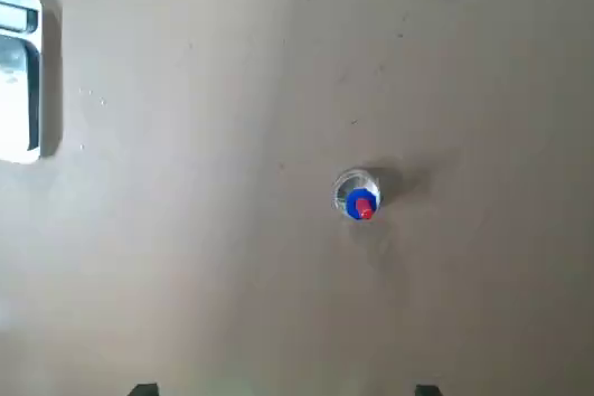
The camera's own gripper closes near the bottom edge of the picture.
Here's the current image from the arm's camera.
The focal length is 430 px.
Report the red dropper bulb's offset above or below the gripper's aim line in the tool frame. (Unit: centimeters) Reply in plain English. Viewed through the wrist-mounted camera, the red dropper bulb is displaced vertically from the gripper's boresight by 5.0 cm up.
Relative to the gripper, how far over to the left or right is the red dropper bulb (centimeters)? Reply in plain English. Seen from the wrist camera, the red dropper bulb is offset from the fingertips by 6.2 cm right.
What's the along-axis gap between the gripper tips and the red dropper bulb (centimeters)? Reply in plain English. In the gripper's forward direction, the gap from the tips to the red dropper bulb measures 33.4 cm.
